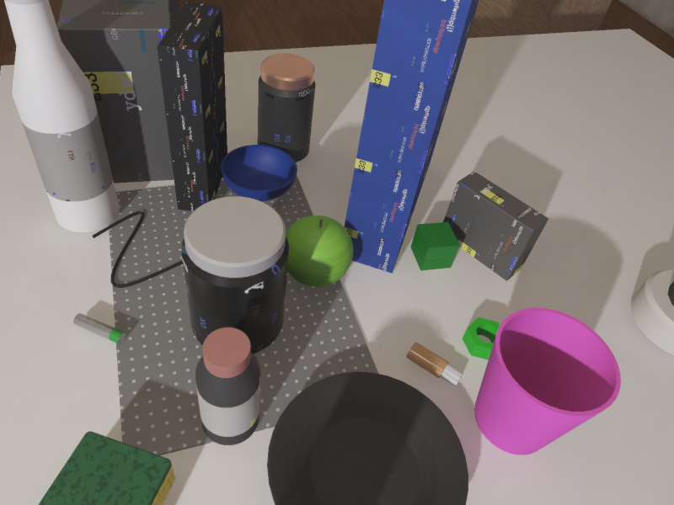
Q1. I want the one farther from the camera, the jar at (236, 269) or the point at (506, 200).
A. the jar at (236, 269) B. the point at (506, 200)
A1. B

Q2. What's the depth to the bottle at (228, 387)?
A. 59.1 cm B. 35.1 cm C. 99.5 cm D. 167.4 cm
A2. B

Q3. What's the depth of the battery at (99, 328) in this frame?
A. 28.6 cm B. 44.8 cm C. 18.2 cm D. 70.3 cm
A3. B

Q4. The plug at (434, 364) is how far from the camera?
A. 81.3 cm B. 46.3 cm C. 26.4 cm
A4. B

Q5. how much further is the point at (152, 364) than the point at (52, 491) from the cam
A. 10.1 cm B. 17.1 cm C. 49.6 cm D. 29.1 cm
A5. A

Q6. Range to the point at (245, 400)?
A. 36.4 cm B. 23.0 cm
A6. A

Q7. How far away does the point at (153, 175) sit from the point where this was shot?
A. 59.1 cm B. 112.8 cm C. 215.3 cm
A7. A

